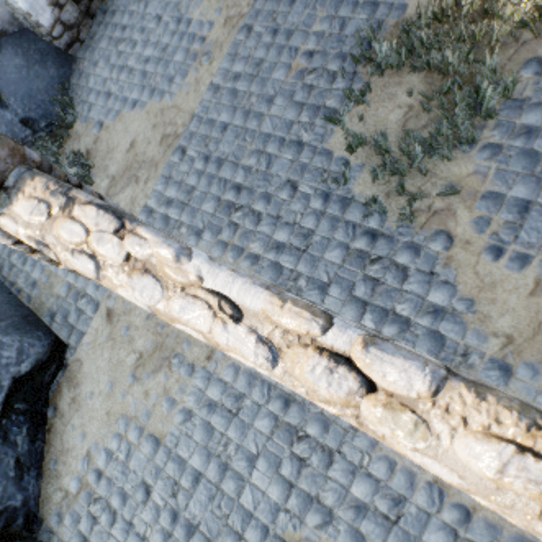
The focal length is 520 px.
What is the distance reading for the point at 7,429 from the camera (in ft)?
21.4

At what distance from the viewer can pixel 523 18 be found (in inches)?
223

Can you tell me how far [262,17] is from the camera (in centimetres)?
772

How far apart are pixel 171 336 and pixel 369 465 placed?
9.59 feet

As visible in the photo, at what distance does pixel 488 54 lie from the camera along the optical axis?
19.2ft

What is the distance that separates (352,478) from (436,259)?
231 cm

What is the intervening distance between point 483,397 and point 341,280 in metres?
3.77

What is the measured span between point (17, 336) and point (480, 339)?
5.75 m

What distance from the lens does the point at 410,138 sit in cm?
593

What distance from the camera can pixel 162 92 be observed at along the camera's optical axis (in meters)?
8.21

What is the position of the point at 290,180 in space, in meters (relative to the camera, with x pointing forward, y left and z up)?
(6.50, -0.23, 1.07)

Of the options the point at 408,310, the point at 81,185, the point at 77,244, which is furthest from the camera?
the point at 408,310

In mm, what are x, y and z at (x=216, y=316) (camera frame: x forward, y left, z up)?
(2670, 280, -243)

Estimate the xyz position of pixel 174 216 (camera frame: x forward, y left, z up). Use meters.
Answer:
(7.21, 1.33, 0.71)

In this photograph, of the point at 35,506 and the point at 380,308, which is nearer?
the point at 380,308

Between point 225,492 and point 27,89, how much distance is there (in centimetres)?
759

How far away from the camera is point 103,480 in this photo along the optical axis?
625cm

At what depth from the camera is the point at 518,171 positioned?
5.25 meters

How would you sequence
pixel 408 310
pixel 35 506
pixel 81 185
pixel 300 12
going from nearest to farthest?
pixel 81 185
pixel 408 310
pixel 35 506
pixel 300 12

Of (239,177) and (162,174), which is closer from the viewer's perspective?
(239,177)

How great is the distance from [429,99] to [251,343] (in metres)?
4.45

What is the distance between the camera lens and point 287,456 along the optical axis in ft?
17.4

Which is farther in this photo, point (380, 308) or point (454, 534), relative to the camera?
point (380, 308)
